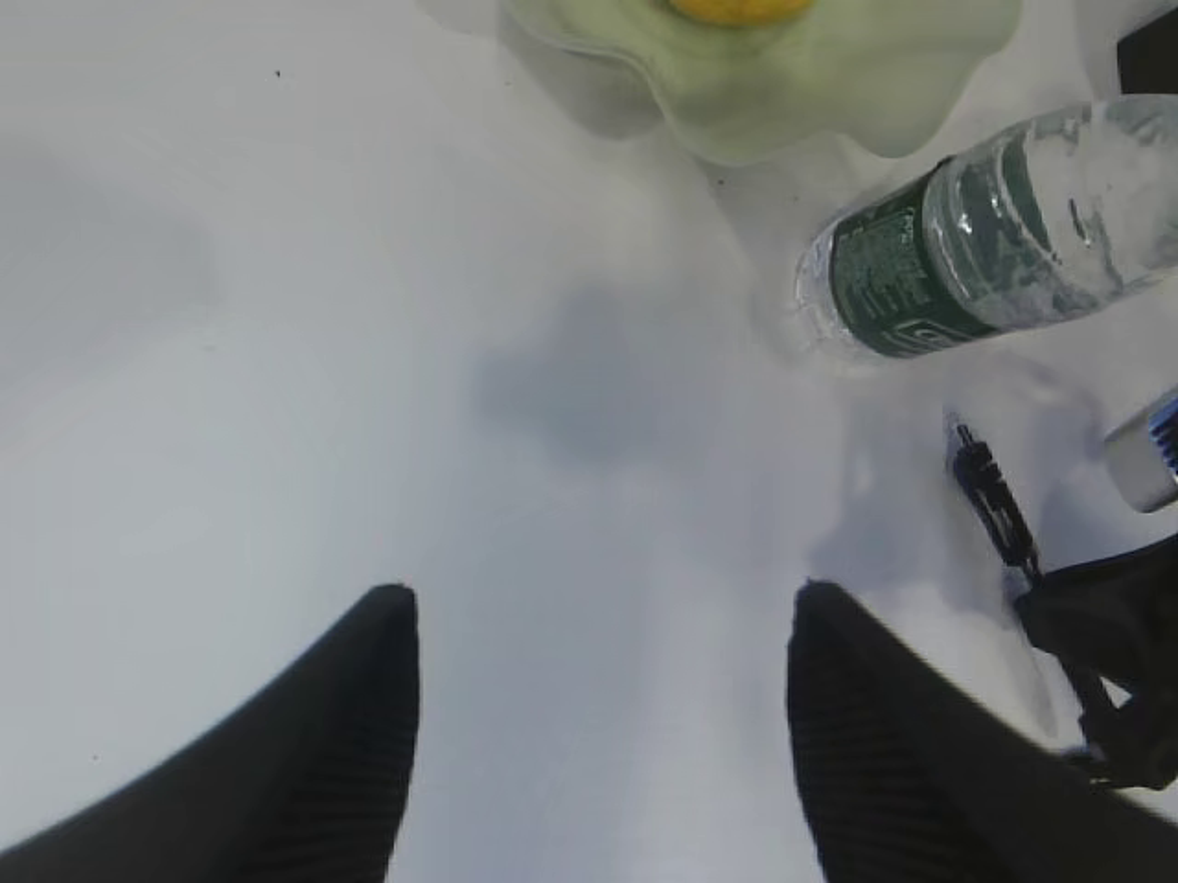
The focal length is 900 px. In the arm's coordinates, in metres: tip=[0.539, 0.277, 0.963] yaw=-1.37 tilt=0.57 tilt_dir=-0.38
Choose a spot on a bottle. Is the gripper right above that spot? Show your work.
Bottle: pixel (1044, 225)
Going straight down, the gripper lands at: (409, 563)
Error right in the image: about 0.154 m
Error up in the image: about 0.097 m
Image right, in the arm's axes = (cos(yaw), sin(yaw)) = (cos(-1.37), sin(-1.37)) = (0.199, -0.980)
Image up, in the arm's axes = (-sin(yaw), cos(yaw)) = (0.980, 0.199)
Move = error right * image right + error up * image up = 0.154 * (0.199, -0.980) + 0.097 * (0.980, 0.199) = (0.126, -0.132) m
New position = tip + move = (0.539, 0.277) + (0.126, -0.132) = (0.665, 0.145) m
Length of the move = sqrt(0.126^2 + (-0.132)^2) = 0.182 m
Lined up (within 0.02 m)? 0.182 >= 0.02, so no
